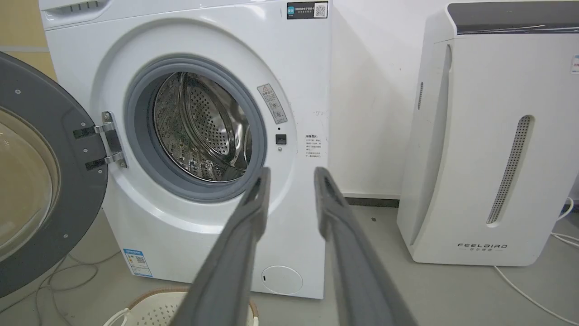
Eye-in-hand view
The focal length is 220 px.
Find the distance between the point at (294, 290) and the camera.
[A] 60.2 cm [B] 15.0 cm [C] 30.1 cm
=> A
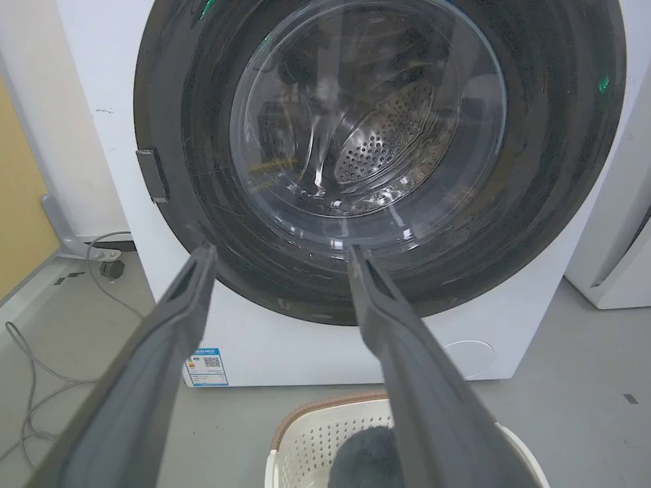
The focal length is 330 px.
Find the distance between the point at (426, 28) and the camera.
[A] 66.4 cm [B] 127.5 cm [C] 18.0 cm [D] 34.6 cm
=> D
